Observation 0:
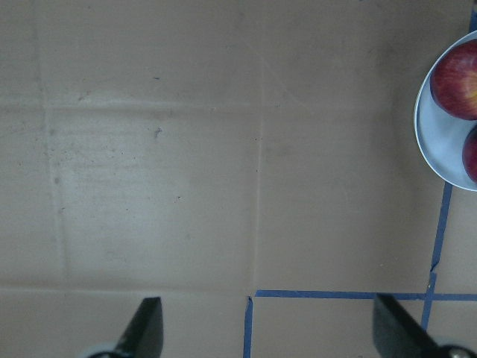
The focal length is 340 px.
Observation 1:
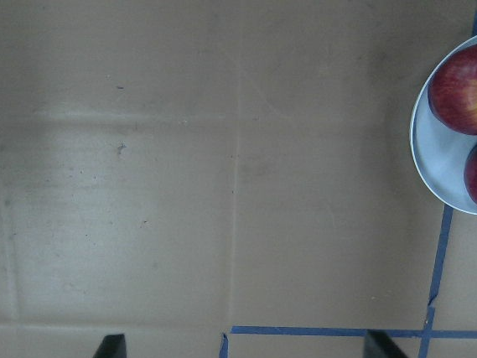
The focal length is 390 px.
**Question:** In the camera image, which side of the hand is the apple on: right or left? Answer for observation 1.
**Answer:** Right

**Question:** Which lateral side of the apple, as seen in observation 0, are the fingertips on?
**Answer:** Left

